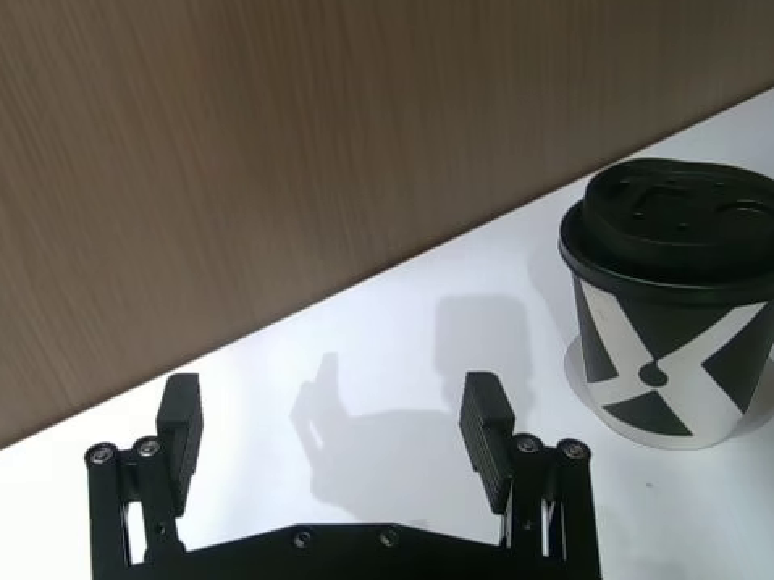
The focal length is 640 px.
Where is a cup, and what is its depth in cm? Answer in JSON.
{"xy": [687, 299], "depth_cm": 21.5}
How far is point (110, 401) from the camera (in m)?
0.372
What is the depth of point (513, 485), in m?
0.144
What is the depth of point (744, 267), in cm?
21.1
